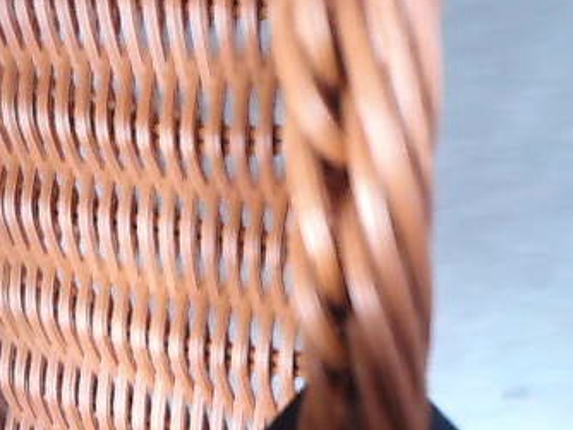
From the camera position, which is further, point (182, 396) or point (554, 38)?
point (554, 38)

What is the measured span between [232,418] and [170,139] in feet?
0.22

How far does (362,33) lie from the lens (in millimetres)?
74

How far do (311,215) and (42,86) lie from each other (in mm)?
137

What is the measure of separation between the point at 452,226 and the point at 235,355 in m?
0.15

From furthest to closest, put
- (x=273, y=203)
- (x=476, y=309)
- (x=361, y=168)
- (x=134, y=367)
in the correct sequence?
(x=476, y=309), (x=134, y=367), (x=273, y=203), (x=361, y=168)

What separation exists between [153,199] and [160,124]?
1.8 cm

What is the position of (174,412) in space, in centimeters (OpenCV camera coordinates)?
(-2.7, 4.7, 18.7)

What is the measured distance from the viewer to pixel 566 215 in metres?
0.29

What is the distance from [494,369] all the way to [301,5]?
0.856 feet

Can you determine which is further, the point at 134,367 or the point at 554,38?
the point at 554,38

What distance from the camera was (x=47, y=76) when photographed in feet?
0.65

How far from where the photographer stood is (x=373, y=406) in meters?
0.08

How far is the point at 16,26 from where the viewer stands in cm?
20.0

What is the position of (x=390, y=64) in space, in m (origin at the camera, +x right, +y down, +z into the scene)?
(0.010, -0.014, 0.073)

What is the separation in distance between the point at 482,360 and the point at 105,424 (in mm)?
168

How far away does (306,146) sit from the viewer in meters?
0.08

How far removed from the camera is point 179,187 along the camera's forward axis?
0.599ft

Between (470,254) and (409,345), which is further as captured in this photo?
(470,254)

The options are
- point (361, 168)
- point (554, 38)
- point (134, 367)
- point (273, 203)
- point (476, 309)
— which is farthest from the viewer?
point (476, 309)

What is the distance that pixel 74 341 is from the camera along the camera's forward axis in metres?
0.20

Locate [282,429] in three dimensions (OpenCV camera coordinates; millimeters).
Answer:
(-1, 29, 103)

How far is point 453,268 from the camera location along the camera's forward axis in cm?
30.5
